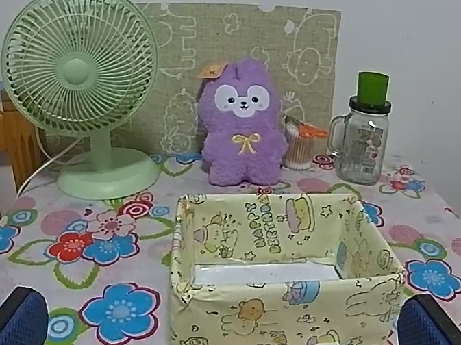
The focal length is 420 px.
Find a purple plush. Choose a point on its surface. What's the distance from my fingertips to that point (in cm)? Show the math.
Where the fingertips would meet: pixel (220, 279), depth ≈ 13.1 cm
Purple plush: pixel (244, 144), depth ≈ 66.8 cm
Ahead = object depth - fingertip depth = 66.8 - 13.1 = 53.7 cm
Right of the fingertips ≈ 3.8 cm
Down from the fingertips ≈ -7.5 cm
Total distance = √(ahead² + right² + down²) = √(53.7² + 3.8² + (-7.5)²) = 54.4 cm
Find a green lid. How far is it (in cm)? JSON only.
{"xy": [370, 83], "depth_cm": 64.2}
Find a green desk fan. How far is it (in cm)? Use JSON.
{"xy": [77, 61], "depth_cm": 50.2}
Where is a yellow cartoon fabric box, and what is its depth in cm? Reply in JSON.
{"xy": [237, 305], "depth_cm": 31.4}
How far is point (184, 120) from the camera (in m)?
0.790
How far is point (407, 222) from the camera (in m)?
0.583
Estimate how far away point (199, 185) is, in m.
0.691
